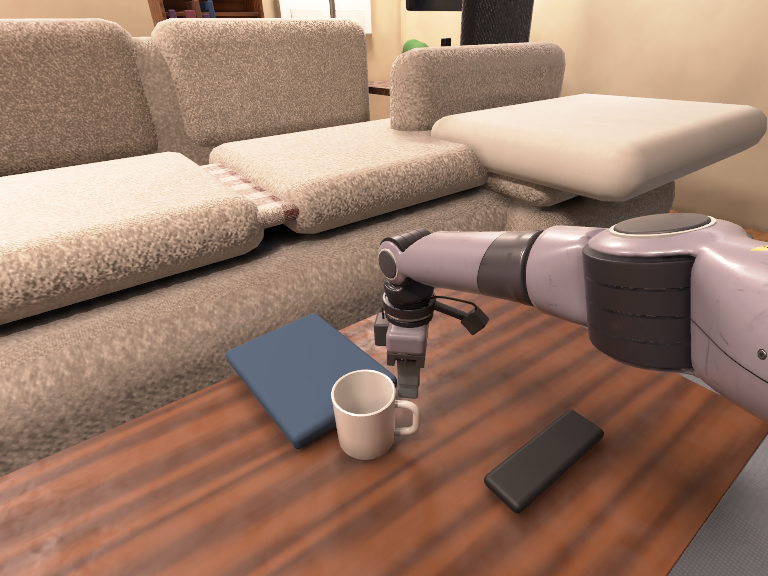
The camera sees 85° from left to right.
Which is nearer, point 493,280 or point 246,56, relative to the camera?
point 493,280

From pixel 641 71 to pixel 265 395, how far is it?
2.827m

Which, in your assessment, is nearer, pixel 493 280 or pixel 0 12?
pixel 493 280

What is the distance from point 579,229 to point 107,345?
0.873 m

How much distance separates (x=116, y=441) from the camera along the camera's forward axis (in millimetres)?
640

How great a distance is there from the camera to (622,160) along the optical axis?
1025 mm

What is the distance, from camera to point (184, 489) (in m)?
0.567

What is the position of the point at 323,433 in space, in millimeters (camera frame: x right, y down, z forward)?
(-92, 220, 631)

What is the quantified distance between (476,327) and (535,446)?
8.48 inches

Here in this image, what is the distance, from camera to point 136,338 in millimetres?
844

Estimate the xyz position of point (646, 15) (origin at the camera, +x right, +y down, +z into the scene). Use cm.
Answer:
(146.2, -151.8, 232.0)

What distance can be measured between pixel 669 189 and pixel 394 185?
1244 mm

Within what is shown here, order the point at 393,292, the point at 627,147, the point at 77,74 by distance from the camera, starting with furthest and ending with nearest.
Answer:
the point at 77,74, the point at 627,147, the point at 393,292

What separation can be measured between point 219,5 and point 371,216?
252.3cm

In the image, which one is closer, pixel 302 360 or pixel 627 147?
pixel 302 360

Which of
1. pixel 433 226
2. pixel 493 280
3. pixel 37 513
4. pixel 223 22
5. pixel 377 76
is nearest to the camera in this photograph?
pixel 493 280

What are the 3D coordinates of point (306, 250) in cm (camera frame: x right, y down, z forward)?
(-20.4, -9.9, 109.5)

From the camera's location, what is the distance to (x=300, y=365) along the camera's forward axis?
733mm

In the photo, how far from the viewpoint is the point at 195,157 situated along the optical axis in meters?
1.857

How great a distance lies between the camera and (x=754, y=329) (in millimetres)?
167

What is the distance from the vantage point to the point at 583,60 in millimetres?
2664

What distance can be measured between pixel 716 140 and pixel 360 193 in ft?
3.516

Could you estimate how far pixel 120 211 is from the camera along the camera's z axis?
0.921 meters
